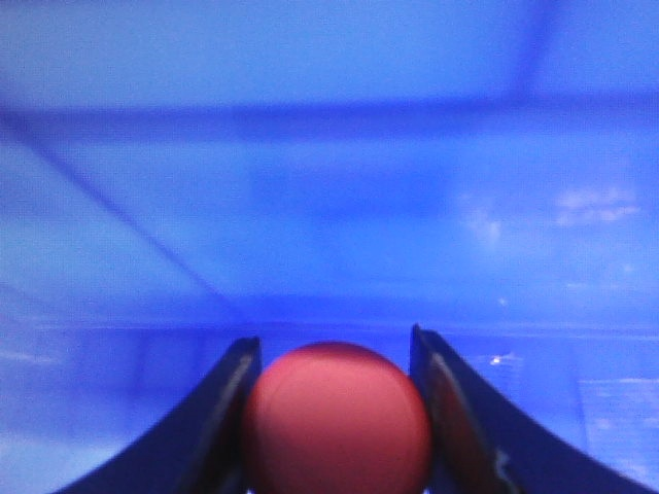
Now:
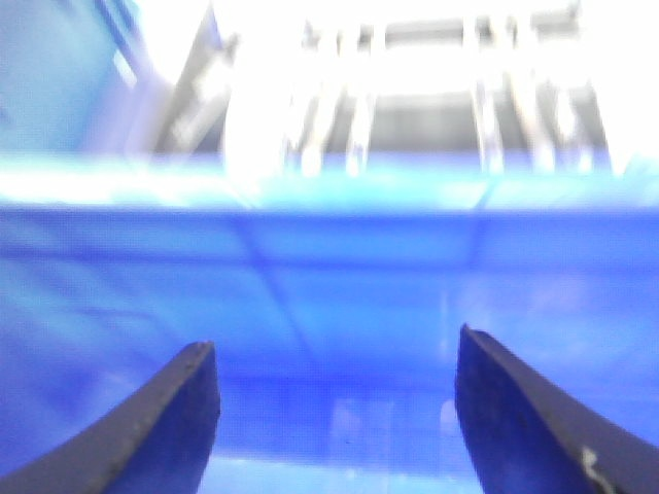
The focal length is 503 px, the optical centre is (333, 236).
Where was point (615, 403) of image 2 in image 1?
out of view
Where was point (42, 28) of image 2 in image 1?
out of view
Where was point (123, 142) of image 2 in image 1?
out of view
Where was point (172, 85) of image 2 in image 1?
out of view
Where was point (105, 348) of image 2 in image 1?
out of view
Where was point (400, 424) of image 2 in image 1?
hidden
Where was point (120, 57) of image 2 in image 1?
out of view
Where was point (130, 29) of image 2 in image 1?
out of view
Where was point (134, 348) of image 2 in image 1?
out of view
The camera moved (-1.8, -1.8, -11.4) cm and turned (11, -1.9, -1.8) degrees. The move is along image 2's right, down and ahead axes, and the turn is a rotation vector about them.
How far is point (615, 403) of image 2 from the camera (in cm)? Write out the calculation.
Match in image 1: out of view, so can't triangulate
Estimated depth ≈ 25.3 cm
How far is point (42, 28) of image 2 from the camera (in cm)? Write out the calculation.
Match in image 1: out of view, so can't triangulate
Estimated depth ≈ 32.7 cm
